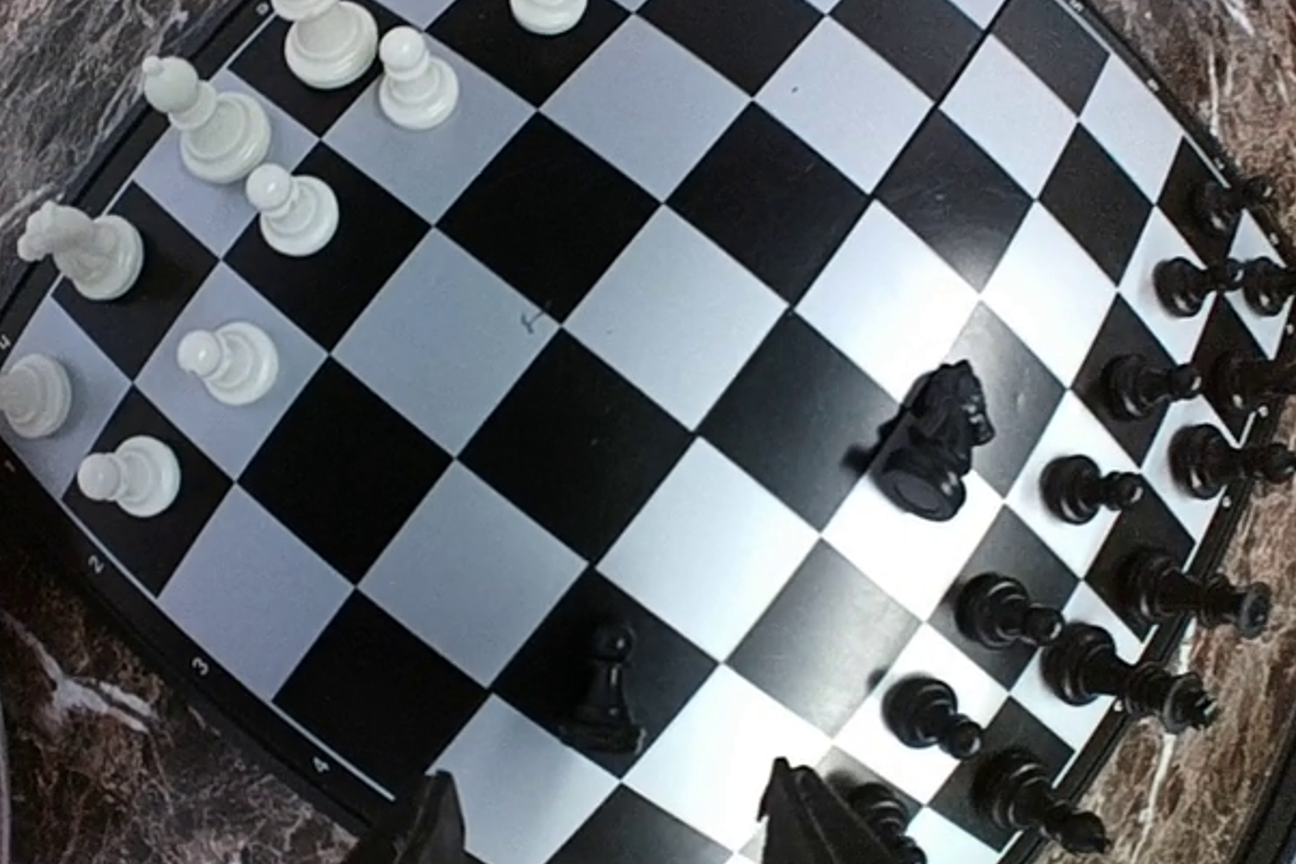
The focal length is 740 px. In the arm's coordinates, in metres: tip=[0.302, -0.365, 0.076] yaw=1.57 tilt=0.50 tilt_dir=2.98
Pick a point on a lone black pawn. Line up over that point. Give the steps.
Lone black pawn: pixel (607, 688)
Where the gripper would land: (593, 713)
Offset right in the picture ≈ 0.003 m
Offset up in the picture ≈ 0.006 m
Picture right, in the arm's axes = (cos(yaw), sin(yaw)) = (cos(1.57), sin(1.57)) = (0.001, 1.000)
Picture up, in the arm's axes = (-sin(yaw), cos(yaw)) = (-1.000, 0.001)
Move = offset right · picture right + offset up · picture up = 0.003 · (0.001, 1.000) + 0.006 · (-1.000, 0.001) = (-0.006, 0.003) m
Target = tip + move = (0.302, -0.365) + (-0.006, 0.003) = (0.296, -0.362) m
Distance to move = √((-0.006)² + 0.003²) = 0.007 m
Lined up to begin with (within 0.02 m)? 0.007 < 0.02, so yes
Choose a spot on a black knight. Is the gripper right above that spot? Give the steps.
Black knight: pixel (939, 444)
Where the gripper would land: (593, 713)
Offset right in the picture ≈ 0.066 m
Offset up in the picture ≈ 0.050 m
Picture right, in the arm's axes = (cos(yaw), sin(yaw)) = (cos(1.57), sin(1.57)) = (0.001, 1.000)
Picture up, in the arm's axes = (-sin(yaw), cos(yaw)) = (-1.000, 0.001)
Move = offset right · picture right + offset up · picture up = 0.066 · (0.001, 1.000) + 0.050 · (-1.000, 0.001) = (-0.050, 0.066) m
Target = tip + move = (0.302, -0.365) + (-0.050, 0.066) = (0.252, -0.299) m
Distance to move = √((-0.050)² + 0.066²) = 0.083 m
Lined up (within 0.02 m)? 0.083 ≥ 0.02, so no
